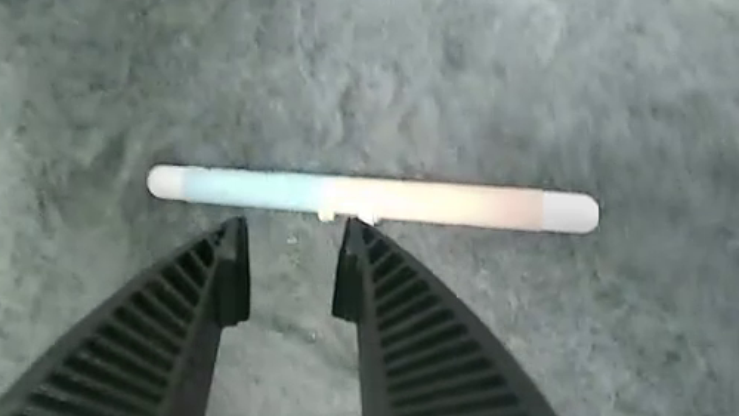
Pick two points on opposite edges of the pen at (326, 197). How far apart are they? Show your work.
Real span ~ 14.8 cm
Endpoints: (146, 186), (599, 216)
Span in the image = sqrt((599 - 146)**2 + (216 - 186)**2) = 454 px
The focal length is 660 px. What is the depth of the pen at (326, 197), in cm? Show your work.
Distance = focal length * real span / span in the image = 660 * 14.8 / 454 = 21.5 cm
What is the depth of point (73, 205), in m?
0.250
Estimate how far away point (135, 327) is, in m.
0.102
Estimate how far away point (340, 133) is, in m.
0.226
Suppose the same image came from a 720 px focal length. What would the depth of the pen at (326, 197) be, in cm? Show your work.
Distance = focal length * real span / span in the image = 720 * 14.8 / 454 = 23.5 cm
